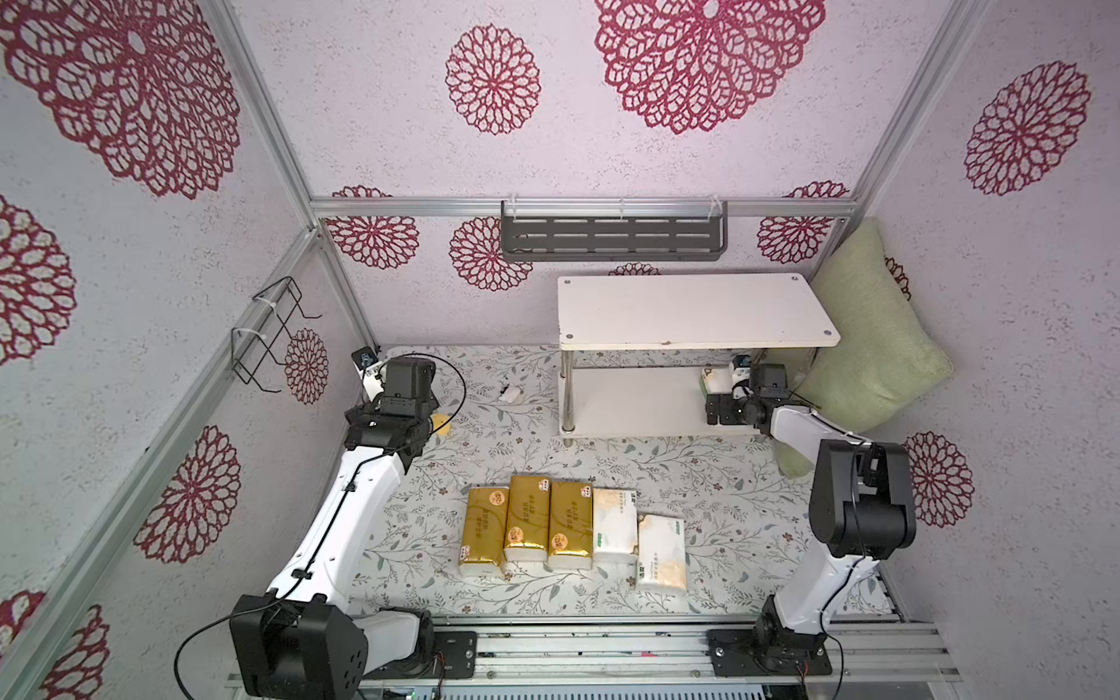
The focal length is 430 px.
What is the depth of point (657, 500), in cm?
94.6
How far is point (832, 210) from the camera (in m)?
0.96
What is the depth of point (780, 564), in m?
0.86
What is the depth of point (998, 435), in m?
0.67
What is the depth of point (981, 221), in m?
0.70
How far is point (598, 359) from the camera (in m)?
1.22
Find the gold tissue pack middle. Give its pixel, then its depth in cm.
(529, 499), 86.5 cm
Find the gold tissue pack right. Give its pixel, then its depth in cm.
(570, 536), 81.7 cm
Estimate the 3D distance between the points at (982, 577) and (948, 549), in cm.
6.4
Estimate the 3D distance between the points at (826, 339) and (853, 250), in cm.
26.4
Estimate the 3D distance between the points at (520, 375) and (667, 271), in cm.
47.1
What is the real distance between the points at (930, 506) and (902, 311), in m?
0.36
